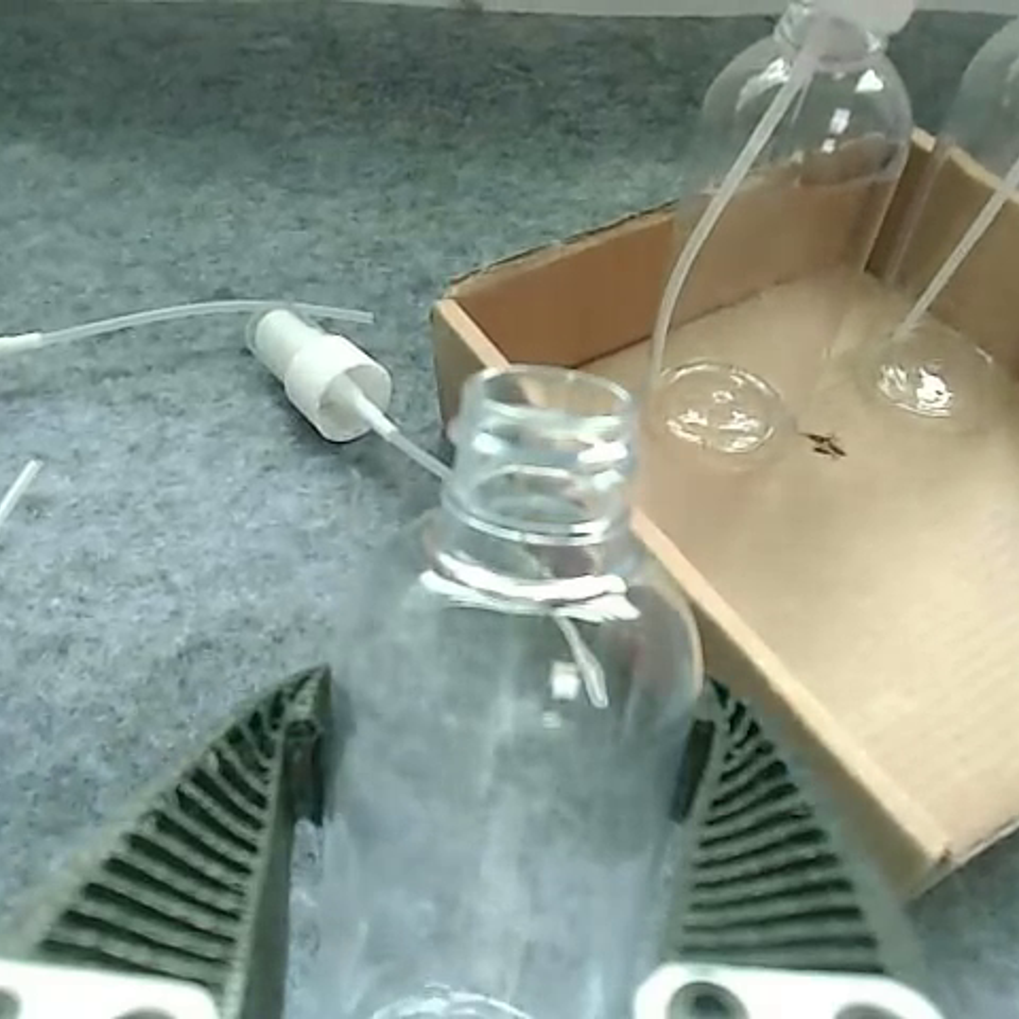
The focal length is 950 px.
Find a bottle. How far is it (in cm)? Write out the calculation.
Pixel: (519, 663)
Edges: (335, 684), (692, 711)
Apparent size = √((692 − 335)² + (711 − 684)²) = 358 px
Real size ≈ 4.2 cm
Depth = focal length × real size / apparent size = 950 × 4.2 / 358 = 11.1 cm
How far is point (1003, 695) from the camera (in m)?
0.205
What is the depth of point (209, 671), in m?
0.207
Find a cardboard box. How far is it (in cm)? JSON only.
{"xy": [911, 593], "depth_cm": 22.1}
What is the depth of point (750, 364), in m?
0.226
